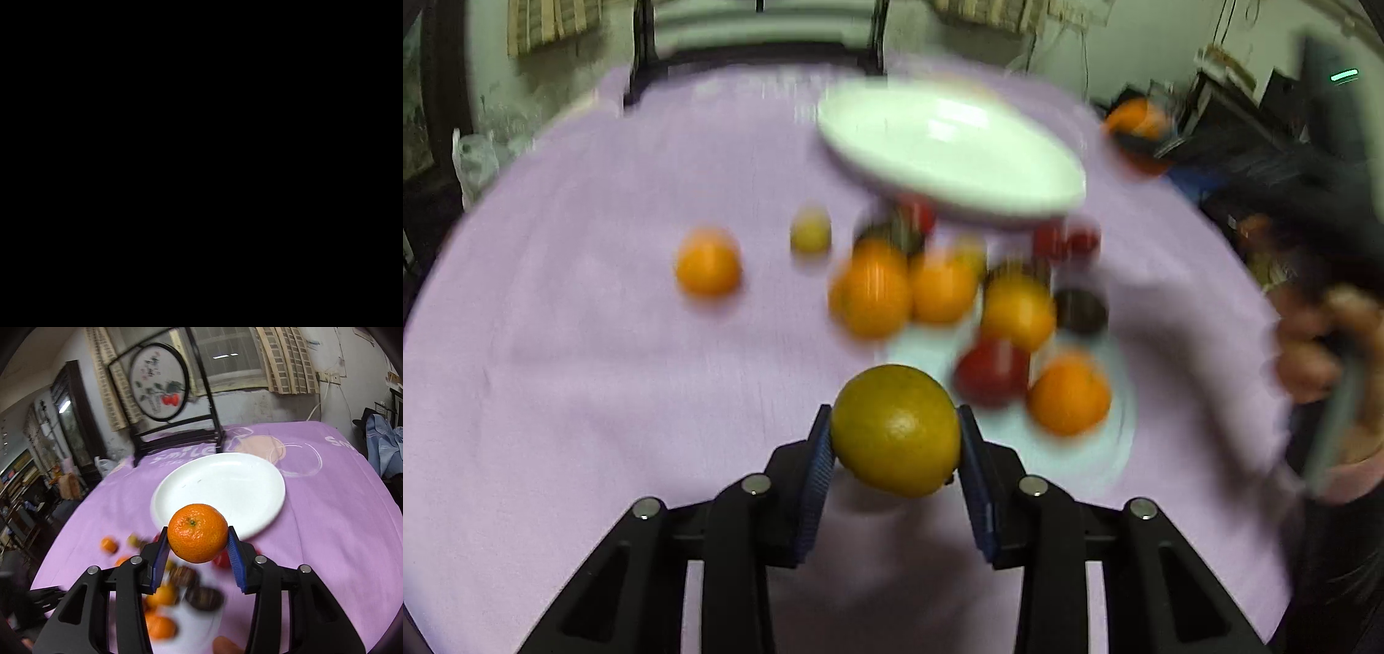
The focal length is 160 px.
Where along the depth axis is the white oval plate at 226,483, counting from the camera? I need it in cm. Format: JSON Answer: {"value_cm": 33.3}
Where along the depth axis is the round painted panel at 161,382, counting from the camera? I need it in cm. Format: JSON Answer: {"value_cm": 39.6}
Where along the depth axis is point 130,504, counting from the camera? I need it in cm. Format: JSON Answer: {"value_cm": 37.7}
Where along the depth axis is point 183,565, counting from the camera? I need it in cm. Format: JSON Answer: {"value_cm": 19.9}
